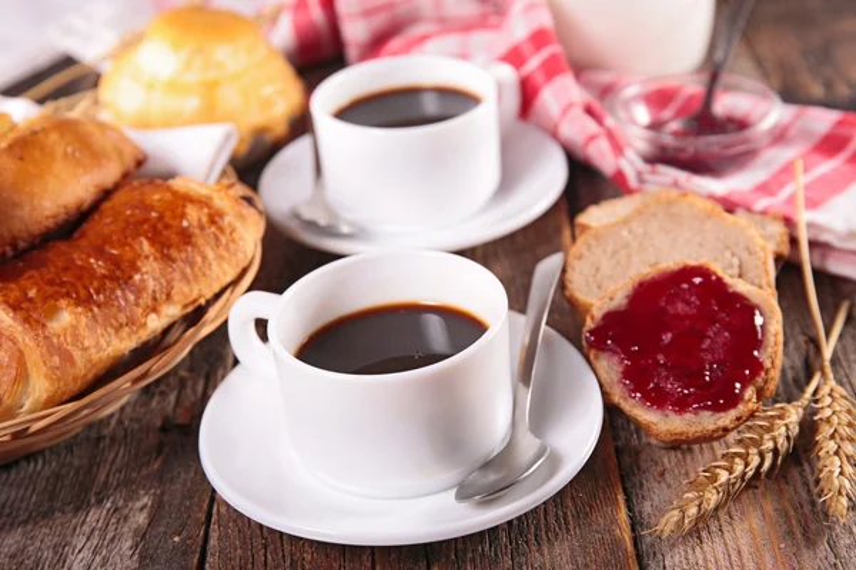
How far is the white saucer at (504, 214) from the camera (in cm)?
79.5
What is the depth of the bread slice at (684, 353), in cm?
65.4
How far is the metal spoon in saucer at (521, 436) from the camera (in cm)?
62.9
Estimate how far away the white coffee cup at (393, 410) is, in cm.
61.8
